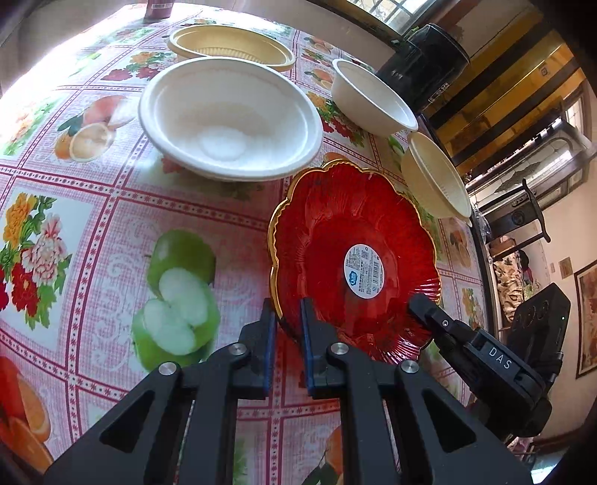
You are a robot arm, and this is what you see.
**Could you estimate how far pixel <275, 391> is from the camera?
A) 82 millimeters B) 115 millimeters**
B

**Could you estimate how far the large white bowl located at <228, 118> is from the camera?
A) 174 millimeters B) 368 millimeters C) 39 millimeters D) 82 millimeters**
A

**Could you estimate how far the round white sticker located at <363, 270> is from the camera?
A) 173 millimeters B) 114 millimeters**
A

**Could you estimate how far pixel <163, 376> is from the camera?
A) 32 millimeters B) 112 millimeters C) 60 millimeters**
C

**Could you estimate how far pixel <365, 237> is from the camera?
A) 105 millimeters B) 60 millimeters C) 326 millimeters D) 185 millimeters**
D

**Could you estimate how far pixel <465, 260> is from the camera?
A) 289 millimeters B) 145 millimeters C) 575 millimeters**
A

